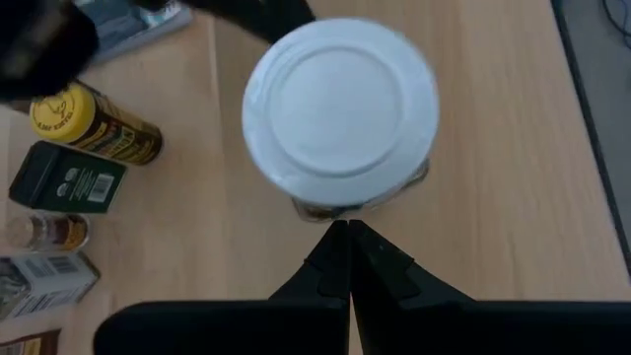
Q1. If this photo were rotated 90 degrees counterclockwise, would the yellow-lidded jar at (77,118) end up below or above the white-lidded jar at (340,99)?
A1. below

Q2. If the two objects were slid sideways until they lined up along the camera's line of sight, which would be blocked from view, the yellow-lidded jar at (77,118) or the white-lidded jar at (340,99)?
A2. the yellow-lidded jar

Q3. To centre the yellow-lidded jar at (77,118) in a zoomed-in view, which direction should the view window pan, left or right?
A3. left

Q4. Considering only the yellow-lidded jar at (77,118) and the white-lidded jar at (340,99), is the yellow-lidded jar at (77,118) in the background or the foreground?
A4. the background

